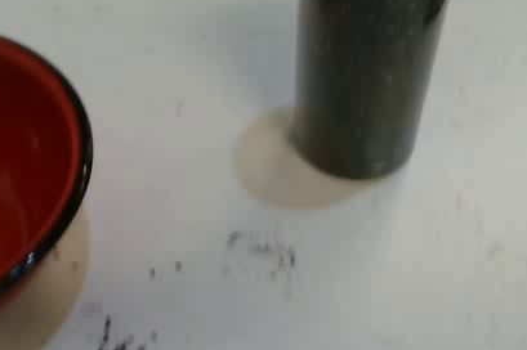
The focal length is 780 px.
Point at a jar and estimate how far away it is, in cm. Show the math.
Position in the image: (369, 79)
Opposite edges: (296, 64), (430, 73)
Span in the image = √((430 − 296)² + (73 − 64)²) = 134 px
Actual span ≈ 6.0 cm
Depth = focal length × actual span ÷ span in the image = 780 × 6.0 ÷ 134 = 34.9 cm
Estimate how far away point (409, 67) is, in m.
0.334
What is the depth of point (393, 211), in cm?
38.7
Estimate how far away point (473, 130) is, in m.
0.418
